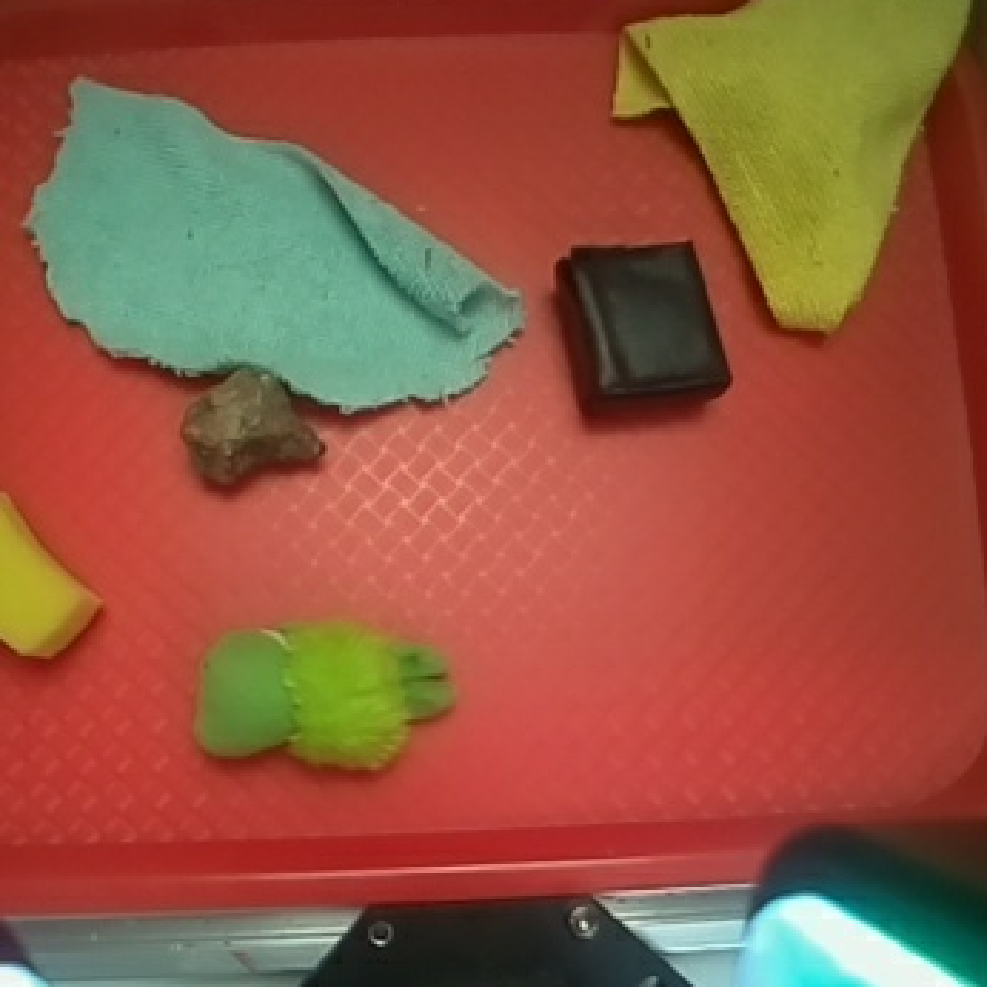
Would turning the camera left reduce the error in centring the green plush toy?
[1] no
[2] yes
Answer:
[2]
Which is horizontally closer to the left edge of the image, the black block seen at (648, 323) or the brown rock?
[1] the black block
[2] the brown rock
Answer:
[2]
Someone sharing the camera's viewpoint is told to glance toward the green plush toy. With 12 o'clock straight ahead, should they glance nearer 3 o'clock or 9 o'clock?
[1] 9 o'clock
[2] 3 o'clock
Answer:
[1]
